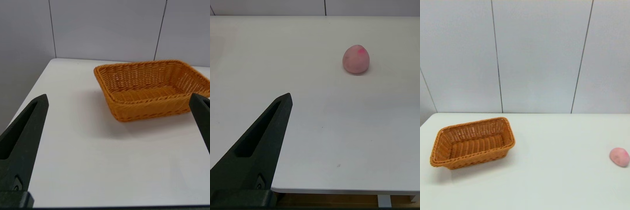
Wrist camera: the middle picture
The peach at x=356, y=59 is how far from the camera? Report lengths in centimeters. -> 38.1 cm
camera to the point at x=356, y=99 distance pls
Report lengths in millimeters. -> 346 mm
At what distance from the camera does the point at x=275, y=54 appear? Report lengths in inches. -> 19.8 in
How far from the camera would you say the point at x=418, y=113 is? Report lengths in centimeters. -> 30.0 cm
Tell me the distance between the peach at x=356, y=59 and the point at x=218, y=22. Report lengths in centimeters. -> 55.5 cm
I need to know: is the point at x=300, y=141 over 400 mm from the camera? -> no
